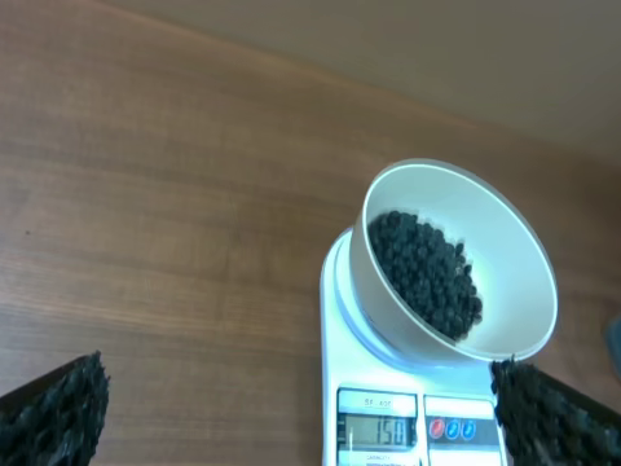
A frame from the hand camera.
Please estimate how far the bowl at (505, 259) lies from point (87, 330). [metres] Return JSON. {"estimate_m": 0.337}
Depth estimate for the pellets at (427, 271), please. [metres] Return JSON. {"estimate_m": 0.334}
What is the distance between the camera and the scale at (395, 427), in metres? Return JSON. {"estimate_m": 0.307}
More than 0.2 metres between the camera and the bowl at (505, 259)? Return JSON. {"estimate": true}
Find the depth of point (87, 330). [metres] Return JSON. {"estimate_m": 0.289}
Could you check if point (168, 343) is closer to the camera than 0.2 metres? Return JSON. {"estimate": false}
How far away does point (304, 96) sit from the point where this was shot, in metres? Return JSON. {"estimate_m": 0.518}
